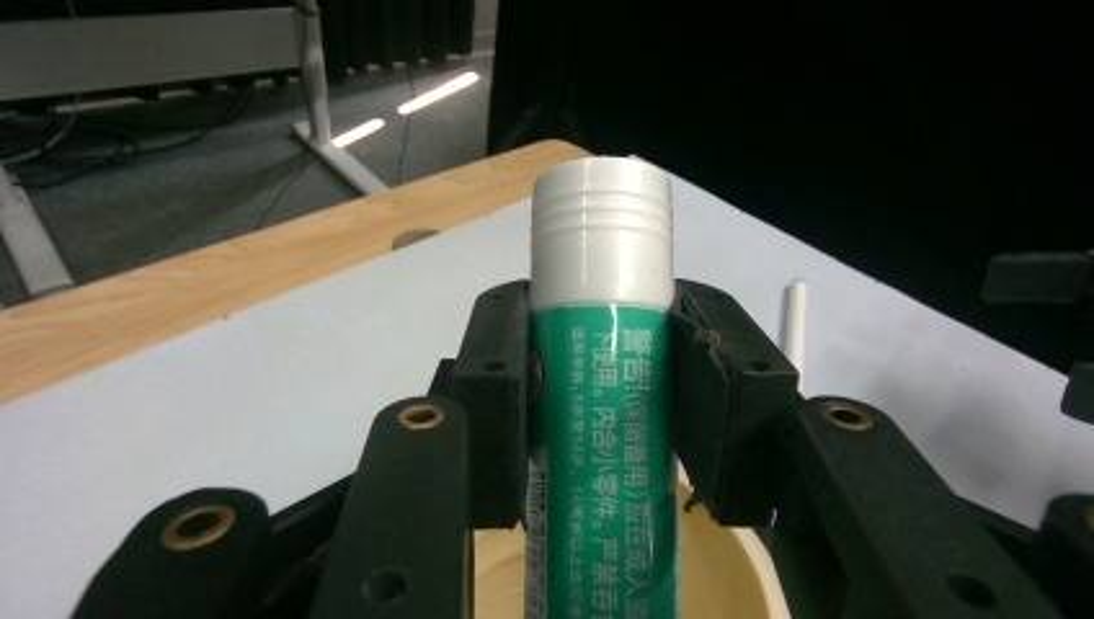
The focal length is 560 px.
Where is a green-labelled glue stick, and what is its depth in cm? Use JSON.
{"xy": [602, 483], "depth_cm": 8.6}
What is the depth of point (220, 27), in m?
1.391
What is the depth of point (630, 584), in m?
0.083
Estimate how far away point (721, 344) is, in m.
0.082
